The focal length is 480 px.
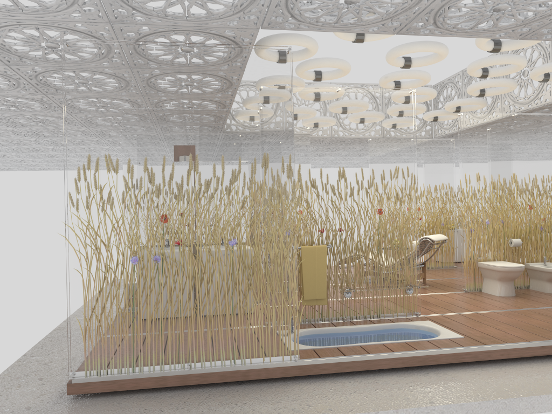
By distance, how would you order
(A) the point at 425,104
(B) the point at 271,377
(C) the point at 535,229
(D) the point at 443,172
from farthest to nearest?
(A) the point at 425,104
(D) the point at 443,172
(C) the point at 535,229
(B) the point at 271,377

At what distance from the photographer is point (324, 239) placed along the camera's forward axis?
5.27 meters

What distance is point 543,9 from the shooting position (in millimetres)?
3784

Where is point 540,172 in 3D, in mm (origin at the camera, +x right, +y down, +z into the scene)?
(3953, -519, 7133)

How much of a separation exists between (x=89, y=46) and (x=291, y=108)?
5.40 ft

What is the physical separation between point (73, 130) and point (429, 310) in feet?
14.4

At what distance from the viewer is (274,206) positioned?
3918 mm

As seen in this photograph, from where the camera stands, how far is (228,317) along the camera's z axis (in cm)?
385

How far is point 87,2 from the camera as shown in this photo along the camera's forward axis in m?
3.48

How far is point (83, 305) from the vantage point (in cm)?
366

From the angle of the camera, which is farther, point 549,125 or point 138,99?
point 549,125

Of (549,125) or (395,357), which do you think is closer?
(395,357)

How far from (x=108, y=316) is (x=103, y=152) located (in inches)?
49.7

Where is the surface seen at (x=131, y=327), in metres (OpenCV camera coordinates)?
(-1.13, 0.94, 3.72)

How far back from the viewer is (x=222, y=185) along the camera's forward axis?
385 cm

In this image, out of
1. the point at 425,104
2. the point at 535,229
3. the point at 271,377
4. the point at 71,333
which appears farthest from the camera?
the point at 425,104

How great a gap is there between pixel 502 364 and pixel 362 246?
1797 millimetres

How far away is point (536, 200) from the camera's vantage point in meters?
7.12

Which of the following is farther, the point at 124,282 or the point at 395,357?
the point at 395,357

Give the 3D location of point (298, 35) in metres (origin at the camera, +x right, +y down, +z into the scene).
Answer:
(0.24, -1.80, 5.01)

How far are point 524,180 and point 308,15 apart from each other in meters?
4.88

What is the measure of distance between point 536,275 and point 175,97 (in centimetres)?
582

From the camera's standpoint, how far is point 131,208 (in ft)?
12.2
